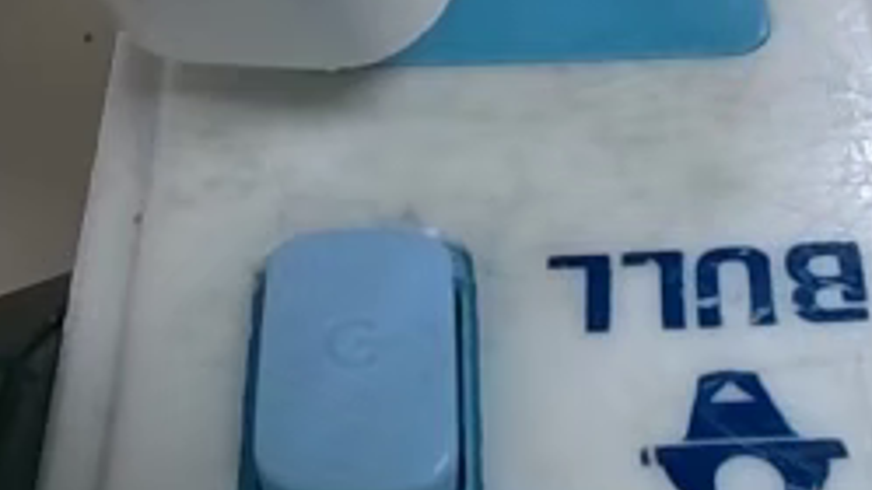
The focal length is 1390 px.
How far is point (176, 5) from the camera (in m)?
0.078
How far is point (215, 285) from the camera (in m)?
0.081
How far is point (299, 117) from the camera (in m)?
0.088
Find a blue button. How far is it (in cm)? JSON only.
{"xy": [358, 383], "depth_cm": 7.3}
